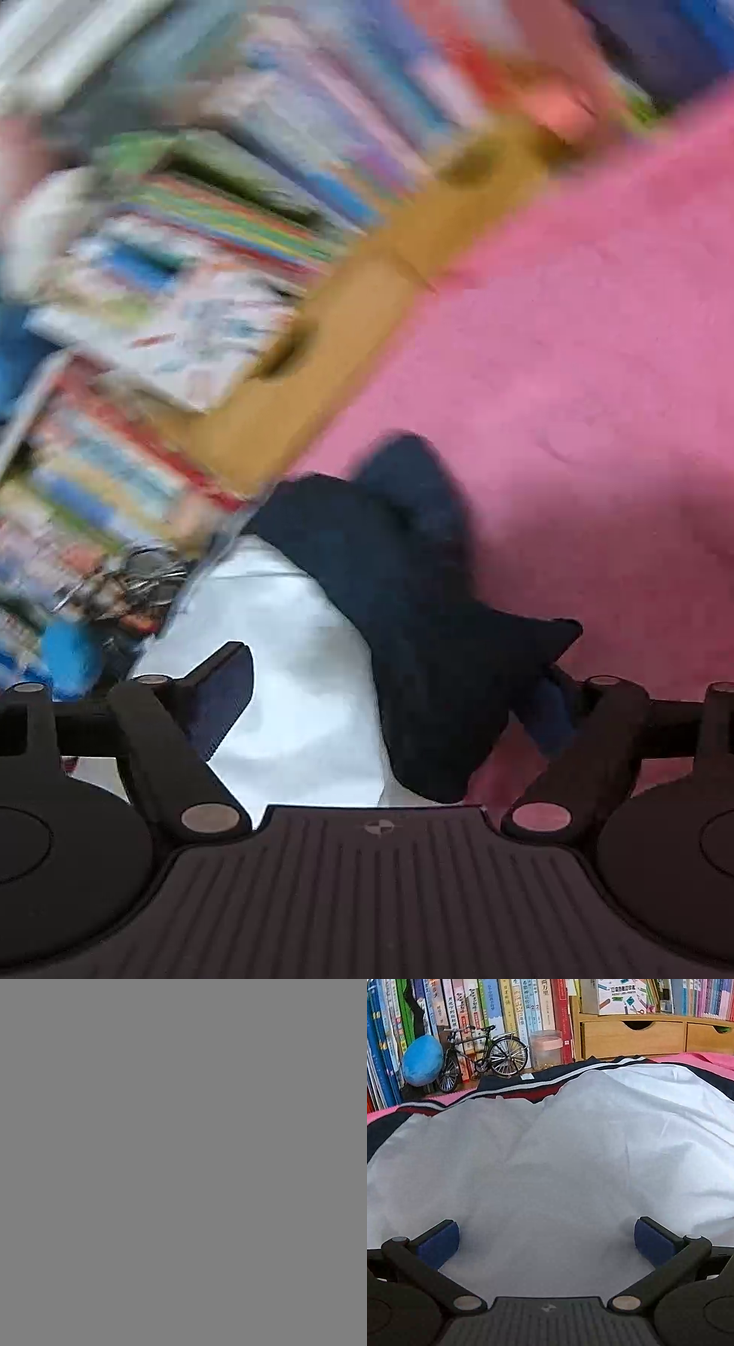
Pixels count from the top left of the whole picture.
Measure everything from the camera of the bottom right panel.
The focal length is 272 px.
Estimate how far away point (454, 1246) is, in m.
0.128
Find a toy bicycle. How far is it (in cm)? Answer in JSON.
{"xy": [486, 1056], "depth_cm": 40.8}
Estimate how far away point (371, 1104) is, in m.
0.365
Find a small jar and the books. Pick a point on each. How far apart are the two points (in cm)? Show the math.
Small jar: at (546, 1049), depth ≈ 42.3 cm
Books: at (506, 993), depth ≈ 39.6 cm
Gap in the image plane ≈ 12.2 cm
Depth gap = 42.3 − 39.6 = 2.7 cm
Distance = √(gap in the image plane² + depth gap²) = √(12.2² + 2.7²) = 12.5 cm
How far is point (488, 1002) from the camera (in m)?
0.397
